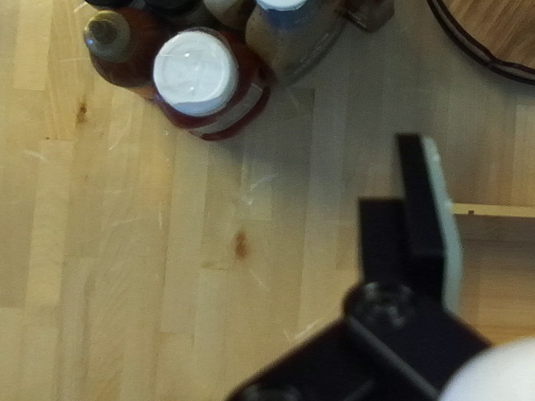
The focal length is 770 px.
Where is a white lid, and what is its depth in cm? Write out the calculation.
Position in the image: (194, 69)
Opposite edges: (165, 43), (226, 104)
Span in pixels = sqrt((226 - 165)^2 + (104 - 43)^2) = 86 px
Real span: about 5.5 cm
Depth = focal length * real span / span in pixels = 770 * 5.5 / 86 = 49.2 cm
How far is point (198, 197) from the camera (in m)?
0.64
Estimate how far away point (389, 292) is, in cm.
11.8
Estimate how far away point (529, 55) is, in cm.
61.9
